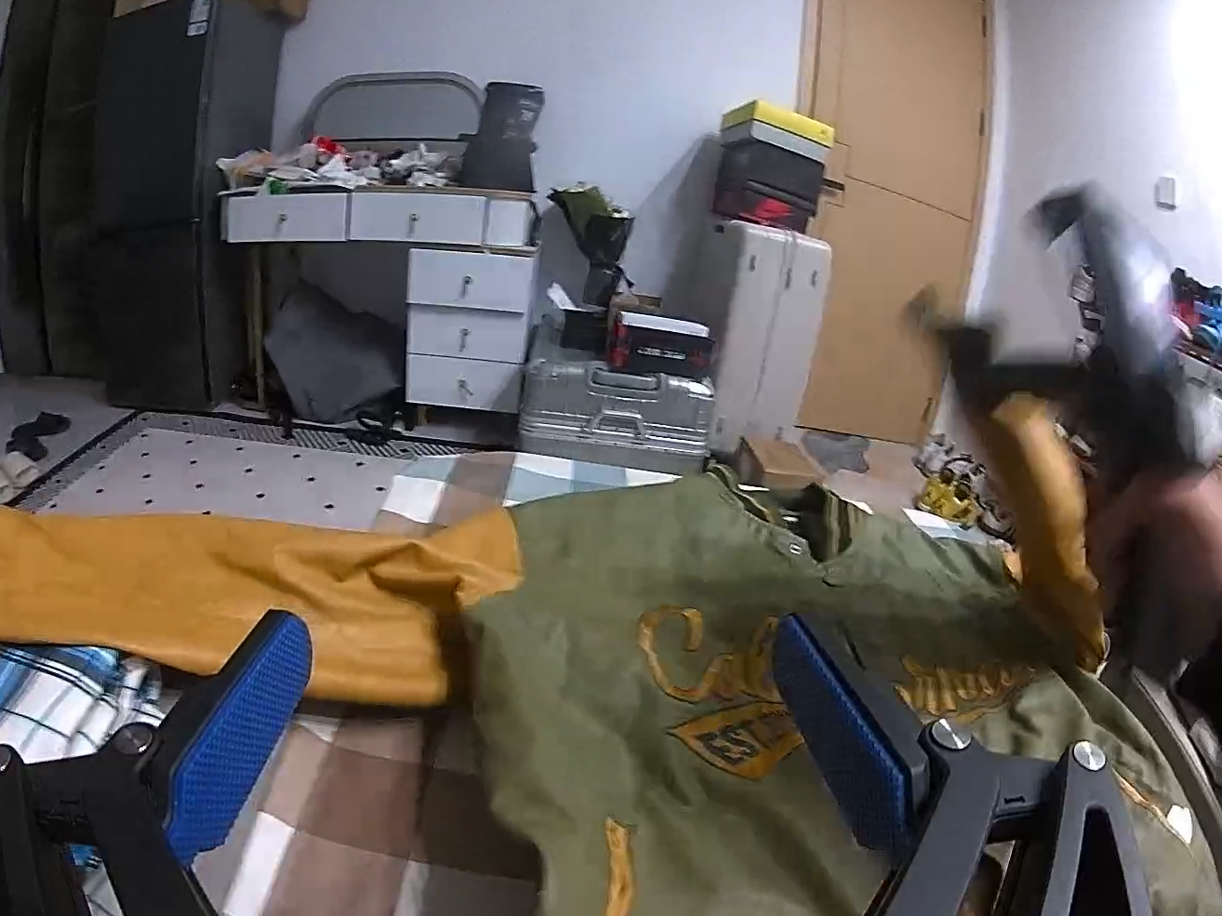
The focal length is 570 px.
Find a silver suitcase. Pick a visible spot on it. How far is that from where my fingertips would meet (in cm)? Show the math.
Where the fingertips would meet: pixel (543, 597), depth ≈ 13.1 cm
Silver suitcase: pixel (588, 413), depth ≈ 140.5 cm
Ahead = object depth − fingertip depth = 140.5 − 13.1 = 127.4 cm
Right of the fingertips ≈ 11.0 cm
Down from the fingertips ≈ -12.4 cm
Total distance = √(ahead² + right² + down²) = √(127.4² + 11.0² + (-12.4)²) = 128.5 cm
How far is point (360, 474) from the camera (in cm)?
152.7
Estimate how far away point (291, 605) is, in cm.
23.0
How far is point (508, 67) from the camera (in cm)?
167.3
